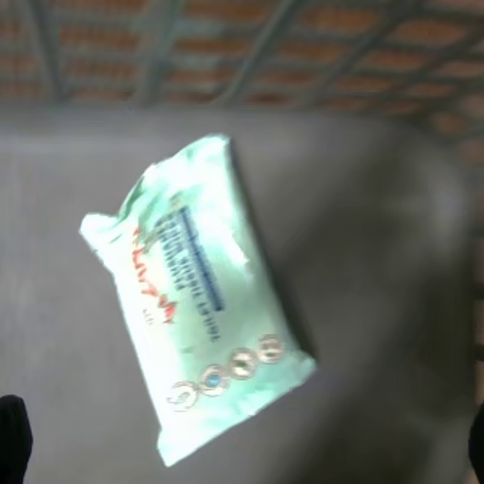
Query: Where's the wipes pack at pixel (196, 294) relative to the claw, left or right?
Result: left
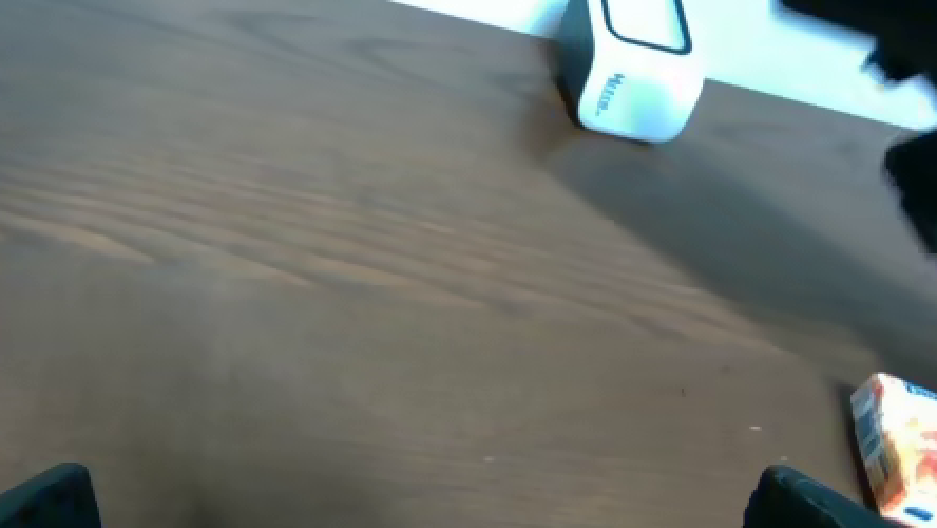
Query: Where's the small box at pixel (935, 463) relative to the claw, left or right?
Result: right
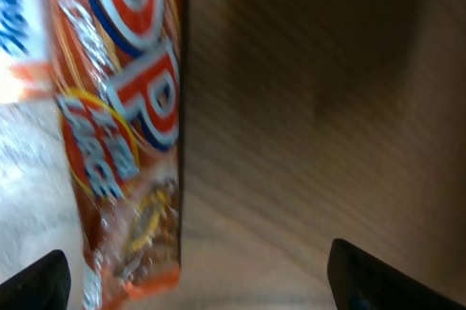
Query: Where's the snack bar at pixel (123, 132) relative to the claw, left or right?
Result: left
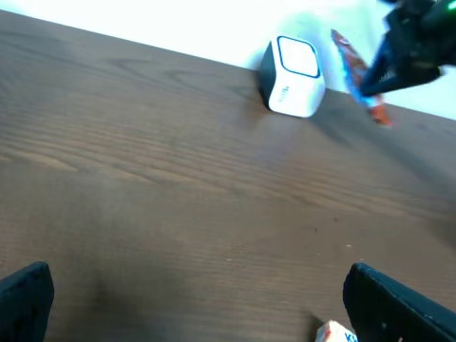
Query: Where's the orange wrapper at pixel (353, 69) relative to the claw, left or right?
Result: right
